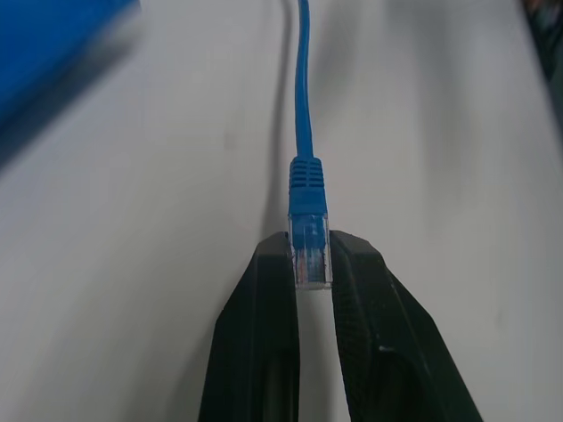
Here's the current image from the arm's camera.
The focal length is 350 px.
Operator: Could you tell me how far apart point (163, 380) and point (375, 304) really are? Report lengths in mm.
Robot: 70 mm or so.
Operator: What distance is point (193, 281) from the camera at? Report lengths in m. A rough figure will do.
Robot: Somewhere near 0.12 m.
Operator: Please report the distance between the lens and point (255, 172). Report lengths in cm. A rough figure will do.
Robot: It's about 15 cm away.
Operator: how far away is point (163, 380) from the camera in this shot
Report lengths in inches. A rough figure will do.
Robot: Estimated at 4 in.
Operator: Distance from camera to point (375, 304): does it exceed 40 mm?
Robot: yes
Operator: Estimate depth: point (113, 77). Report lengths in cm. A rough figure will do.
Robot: Estimated at 17 cm.
